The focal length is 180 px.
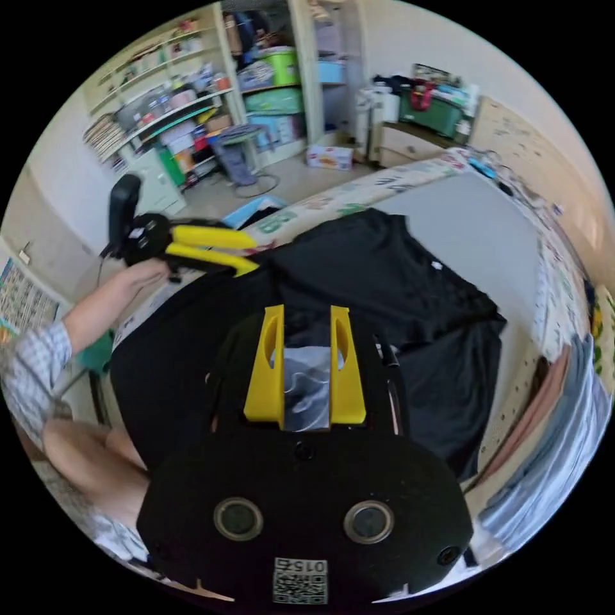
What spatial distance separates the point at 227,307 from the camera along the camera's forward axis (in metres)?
0.415

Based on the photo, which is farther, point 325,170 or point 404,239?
point 325,170

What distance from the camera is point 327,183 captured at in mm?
2099

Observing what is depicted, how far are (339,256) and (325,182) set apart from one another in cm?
231.6

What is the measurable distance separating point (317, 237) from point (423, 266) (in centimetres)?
33.0

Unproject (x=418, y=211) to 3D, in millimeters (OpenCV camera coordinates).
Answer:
(448, -416, 597)

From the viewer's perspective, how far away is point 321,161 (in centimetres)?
222.7

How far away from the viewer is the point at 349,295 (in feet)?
1.464

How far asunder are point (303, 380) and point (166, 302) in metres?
0.474

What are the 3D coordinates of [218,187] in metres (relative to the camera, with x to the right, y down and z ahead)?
(-1.545, -2.129, 2.411)

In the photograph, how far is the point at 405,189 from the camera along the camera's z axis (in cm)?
68.1

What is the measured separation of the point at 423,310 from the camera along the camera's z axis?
0.418m

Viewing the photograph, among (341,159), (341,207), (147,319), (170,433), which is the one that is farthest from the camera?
(341,159)

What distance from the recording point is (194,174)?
2.493 metres

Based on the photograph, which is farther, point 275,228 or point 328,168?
point 328,168

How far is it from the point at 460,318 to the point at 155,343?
0.851 m

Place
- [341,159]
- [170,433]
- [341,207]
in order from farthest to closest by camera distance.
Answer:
[341,159] > [341,207] > [170,433]

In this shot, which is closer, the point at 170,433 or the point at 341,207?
the point at 170,433

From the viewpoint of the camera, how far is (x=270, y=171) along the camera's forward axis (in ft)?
7.920

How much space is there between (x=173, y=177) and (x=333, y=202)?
315.0cm

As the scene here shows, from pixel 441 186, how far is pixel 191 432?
4.838ft

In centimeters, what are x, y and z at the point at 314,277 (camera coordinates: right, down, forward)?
(1.2, -9.4, 46.6)

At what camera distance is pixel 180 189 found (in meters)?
2.395
